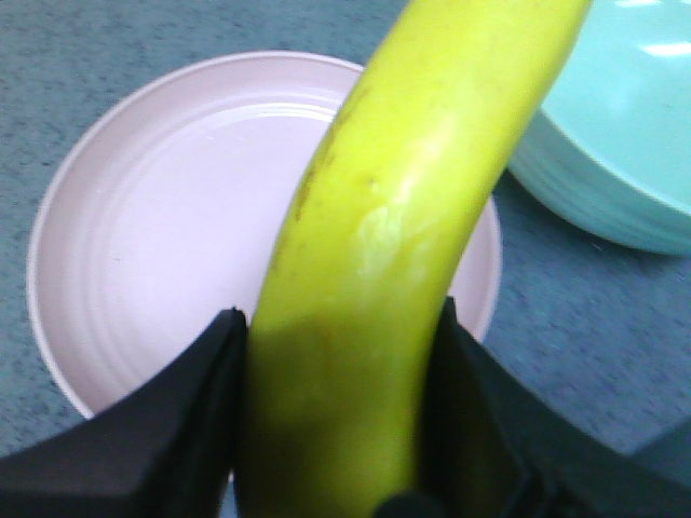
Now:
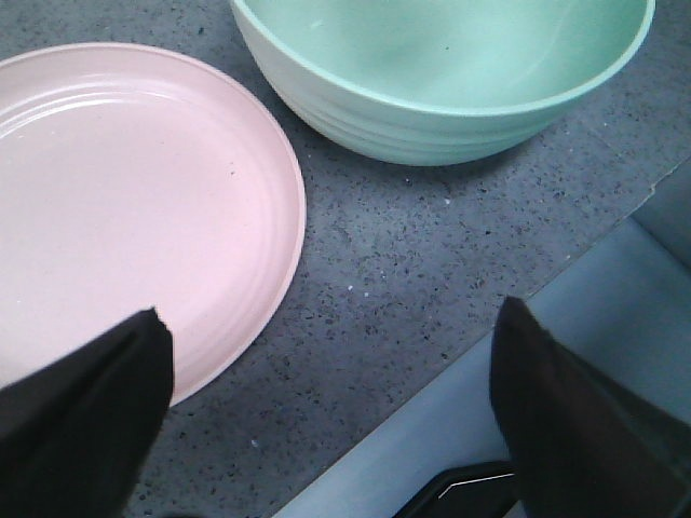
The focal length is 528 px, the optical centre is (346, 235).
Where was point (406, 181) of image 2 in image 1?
[596, 250]
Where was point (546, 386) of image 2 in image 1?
on the gripper
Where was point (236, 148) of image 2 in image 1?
hidden
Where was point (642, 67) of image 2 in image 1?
out of view
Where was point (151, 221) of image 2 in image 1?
hidden
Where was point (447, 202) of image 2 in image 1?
[640, 281]
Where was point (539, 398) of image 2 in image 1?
on the gripper
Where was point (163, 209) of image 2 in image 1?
hidden
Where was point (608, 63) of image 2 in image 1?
out of view
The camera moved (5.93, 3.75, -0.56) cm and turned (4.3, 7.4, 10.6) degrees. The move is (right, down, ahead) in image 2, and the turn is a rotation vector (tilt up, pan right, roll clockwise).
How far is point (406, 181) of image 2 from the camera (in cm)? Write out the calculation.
Match in image 1: (596, 250)
Lens distortion: small
Without the rotation = (596, 250) rotated by (-4.3, -7.4, -10.6) degrees = (520, 250)
Parallax in x = 520 - 406 = 114 px
Pixels from centre = 520 - 346 = 174 px
Depth = (focal length * move right - pixels from centre * move ahead) / parallax = (528 * 5.93 - 174 * (-0.56)) / 114 = (3131.04 - (-97.44)) / 114 = 3228.48 / 114 = 28.3 cm
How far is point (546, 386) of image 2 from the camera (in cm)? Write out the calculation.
Match in image 1: it moves with the camera, so can't triangulate
Estimated depth: about 8.8 cm
